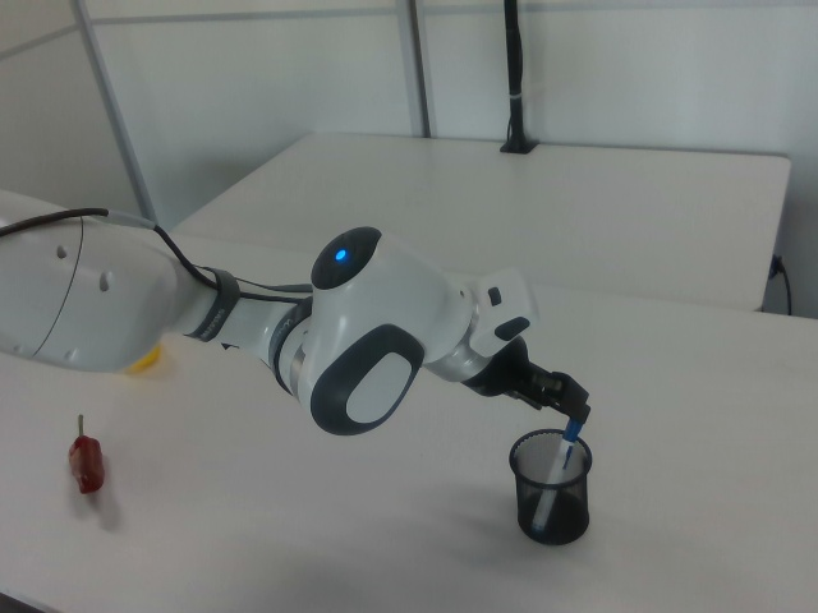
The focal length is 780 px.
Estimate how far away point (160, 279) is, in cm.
55.1
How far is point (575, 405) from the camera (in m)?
0.795
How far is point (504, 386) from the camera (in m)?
0.762
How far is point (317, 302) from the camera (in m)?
0.653
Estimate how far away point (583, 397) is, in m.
0.797
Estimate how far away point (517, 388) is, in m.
0.795
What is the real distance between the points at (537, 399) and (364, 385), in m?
0.229
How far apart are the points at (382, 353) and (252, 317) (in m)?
0.145
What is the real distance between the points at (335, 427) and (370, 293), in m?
0.123
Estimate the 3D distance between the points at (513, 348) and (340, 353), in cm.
19.0
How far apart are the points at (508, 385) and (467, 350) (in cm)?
8.0
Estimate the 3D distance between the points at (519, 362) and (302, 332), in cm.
21.7
